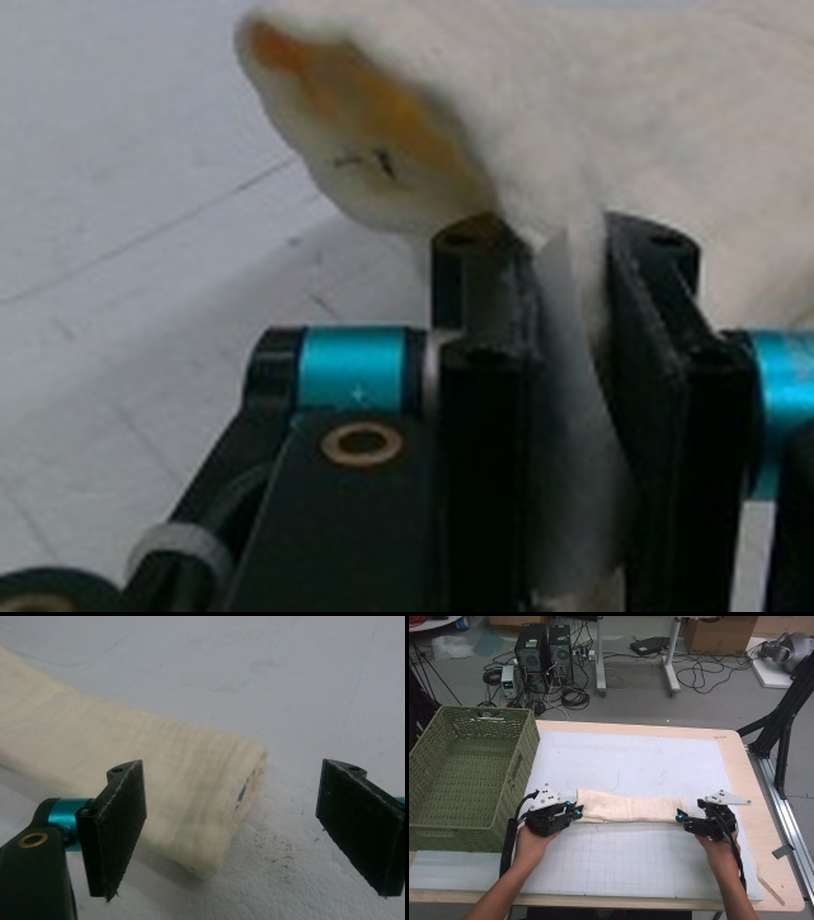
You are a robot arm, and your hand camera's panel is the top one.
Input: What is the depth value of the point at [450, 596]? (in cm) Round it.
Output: 8 cm.
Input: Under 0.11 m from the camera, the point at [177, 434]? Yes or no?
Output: No.
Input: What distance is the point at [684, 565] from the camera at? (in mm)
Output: 79 mm.
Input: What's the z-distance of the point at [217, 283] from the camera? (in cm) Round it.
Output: 18 cm.
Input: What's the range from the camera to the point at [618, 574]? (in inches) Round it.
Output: 3 in.
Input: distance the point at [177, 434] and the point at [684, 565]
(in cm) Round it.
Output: 10 cm.
